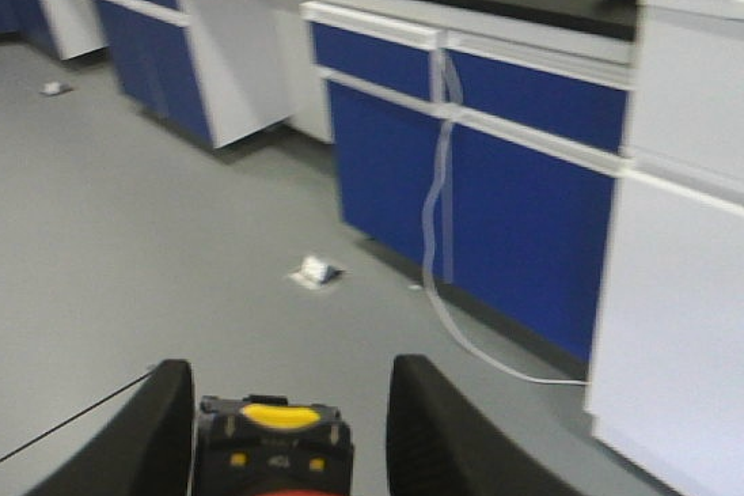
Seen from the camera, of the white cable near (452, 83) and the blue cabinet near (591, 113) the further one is the white cable.
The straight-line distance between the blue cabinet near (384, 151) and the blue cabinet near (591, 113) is 54 cm.
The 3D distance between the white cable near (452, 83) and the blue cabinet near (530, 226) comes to 31 cm.
